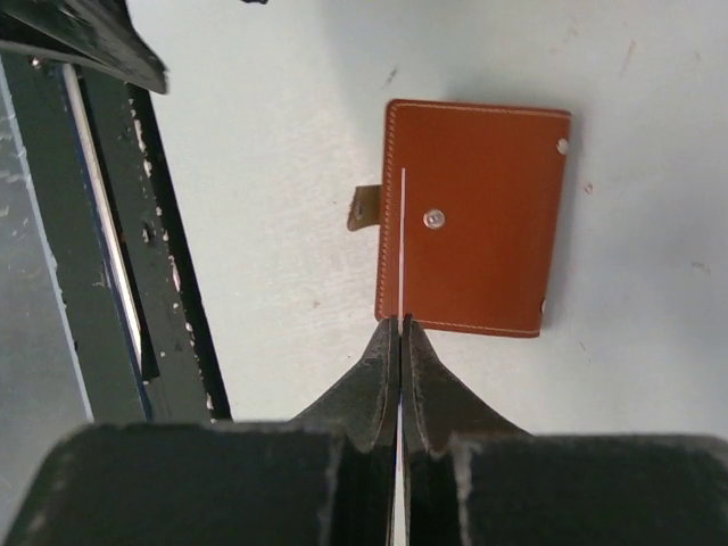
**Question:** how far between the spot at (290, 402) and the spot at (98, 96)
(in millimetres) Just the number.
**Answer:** 253

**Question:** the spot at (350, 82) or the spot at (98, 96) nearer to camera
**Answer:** spot at (350, 82)

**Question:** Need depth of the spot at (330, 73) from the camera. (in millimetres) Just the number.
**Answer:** 273

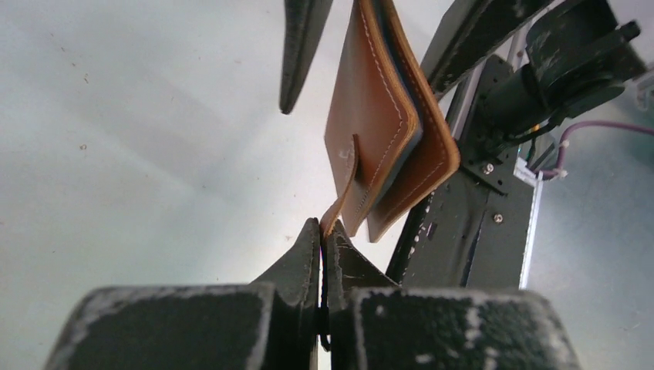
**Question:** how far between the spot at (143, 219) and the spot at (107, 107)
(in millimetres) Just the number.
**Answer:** 93

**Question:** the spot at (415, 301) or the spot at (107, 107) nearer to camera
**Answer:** spot at (415, 301)

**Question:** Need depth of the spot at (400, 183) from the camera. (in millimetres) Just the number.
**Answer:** 119

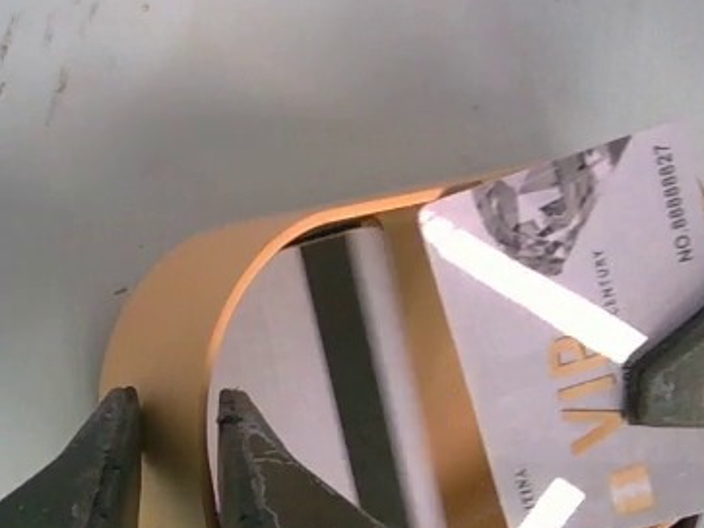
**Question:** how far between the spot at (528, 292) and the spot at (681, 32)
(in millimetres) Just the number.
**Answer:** 215

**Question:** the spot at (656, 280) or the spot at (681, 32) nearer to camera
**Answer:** spot at (656, 280)

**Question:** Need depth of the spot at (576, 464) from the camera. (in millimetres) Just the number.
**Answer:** 190

